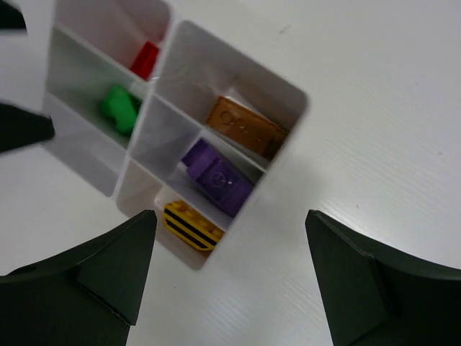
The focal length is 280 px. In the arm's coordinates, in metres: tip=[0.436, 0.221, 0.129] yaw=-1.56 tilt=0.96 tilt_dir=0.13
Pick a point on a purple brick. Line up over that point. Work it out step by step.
Purple brick: at (227, 187)
Going straight down, the gripper lands at: (241, 214)
Gap right in the picture ≈ -0.018 m
Gap up in the picture ≈ 0.021 m
Picture right, in the arm's axes = (cos(yaw), sin(yaw)) = (cos(-1.56), sin(-1.56)) = (0.011, -1.000)
Picture up, in the arm's axes = (-sin(yaw), cos(yaw)) = (1.000, 0.011)
Move = gap right × picture right + gap up × picture up = -0.018 × (0.011, -1.000) + 0.021 × (1.000, 0.011) = (0.021, 0.018) m
Goal = tip + move = (0.436, 0.221) + (0.021, 0.018) = (0.457, 0.239) m
Distance to move = √(0.021² + 0.018²) = 0.028 m
Lined up to begin with (within 0.02 m)? 0.028 ≥ 0.02, so no
